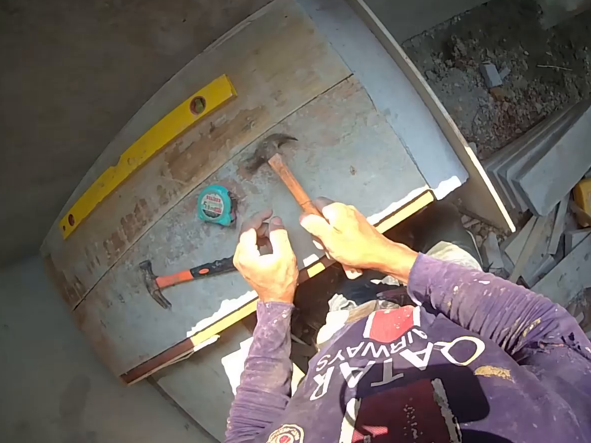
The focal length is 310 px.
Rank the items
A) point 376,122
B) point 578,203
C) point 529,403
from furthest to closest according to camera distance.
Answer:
1. point 578,203
2. point 376,122
3. point 529,403

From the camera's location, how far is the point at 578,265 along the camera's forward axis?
102.7cm

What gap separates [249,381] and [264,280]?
0.503 feet

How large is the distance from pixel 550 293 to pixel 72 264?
1.826m

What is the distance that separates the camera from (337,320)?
0.572m

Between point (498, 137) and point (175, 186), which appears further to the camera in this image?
point (498, 137)

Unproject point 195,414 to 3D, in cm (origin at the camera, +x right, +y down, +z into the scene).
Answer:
(-34.4, 60.8, 80.3)

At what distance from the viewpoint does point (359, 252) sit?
1.273 feet

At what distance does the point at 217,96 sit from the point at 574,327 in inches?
24.57

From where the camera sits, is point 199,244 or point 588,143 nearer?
point 199,244

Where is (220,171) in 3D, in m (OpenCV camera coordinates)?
(-0.136, -0.087, 0.539)

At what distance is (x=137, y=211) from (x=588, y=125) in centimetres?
149.5

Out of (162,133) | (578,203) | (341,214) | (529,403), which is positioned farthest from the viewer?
(578,203)

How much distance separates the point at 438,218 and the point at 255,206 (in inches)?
19.86

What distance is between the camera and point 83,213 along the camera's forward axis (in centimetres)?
60.5

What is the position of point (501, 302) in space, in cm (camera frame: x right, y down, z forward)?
(23.8, 10.0, 29.4)

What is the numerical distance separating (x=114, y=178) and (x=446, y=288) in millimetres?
638

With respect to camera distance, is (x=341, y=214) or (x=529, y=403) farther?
(x=341, y=214)

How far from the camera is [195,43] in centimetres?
46.7

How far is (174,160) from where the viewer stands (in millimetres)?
550

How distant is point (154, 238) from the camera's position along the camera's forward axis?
59.3 cm

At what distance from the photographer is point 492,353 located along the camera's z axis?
0.721 ft

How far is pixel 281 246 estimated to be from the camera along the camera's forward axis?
1.411ft
